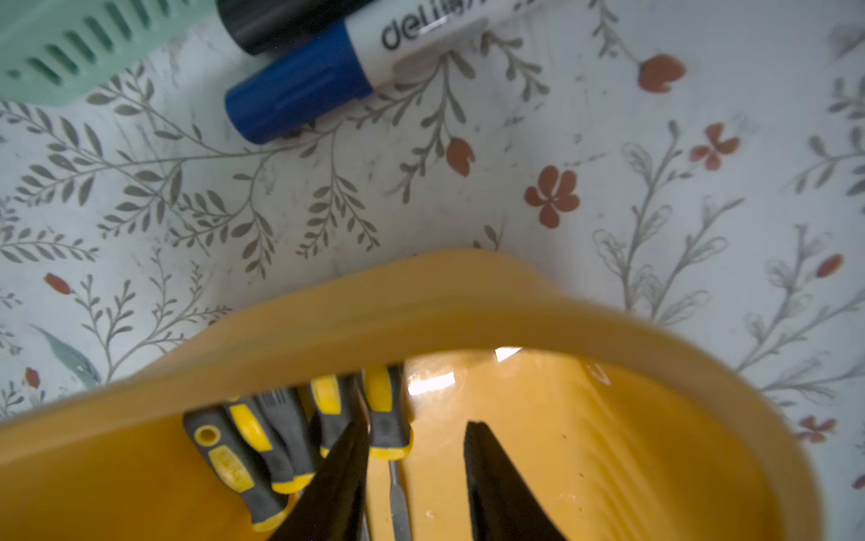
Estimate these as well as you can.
### How much do the fingers need to go left or right to get in line with the mint-green book organiser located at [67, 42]?
Maybe 0.088 metres to the left.

### how much further forward from the gripper tips to the mint-green book organiser
0.026 metres forward.

### Am I supposed to move up or down in my camera frame to point at the mint-green book organiser?
Go up.

